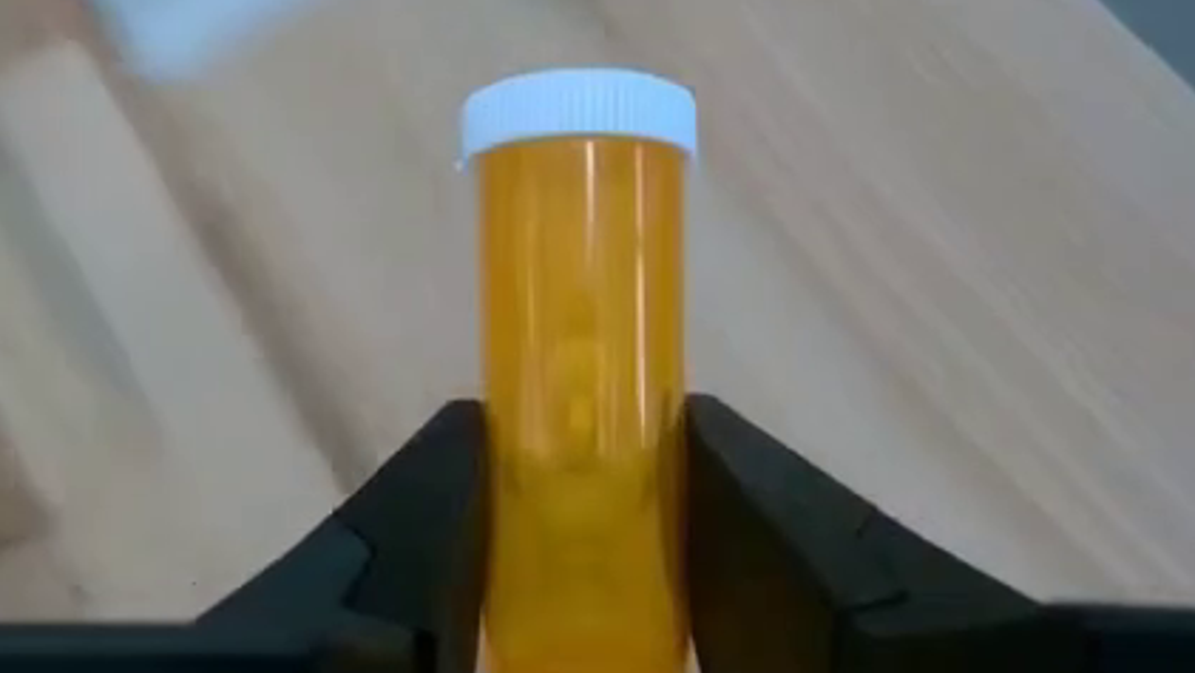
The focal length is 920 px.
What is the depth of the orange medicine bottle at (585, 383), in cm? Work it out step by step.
True span ≈ 2.0 cm
Endpoints: (486, 383), (682, 383)
Span in pixels = 682 - 486 = 196 px
Distance from the camera = focal length × true span / span in pixels = 920 × 2.0 / 196 = 9.4 cm
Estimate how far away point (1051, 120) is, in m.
0.199
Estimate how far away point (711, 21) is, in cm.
21.1
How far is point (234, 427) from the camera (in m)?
0.336
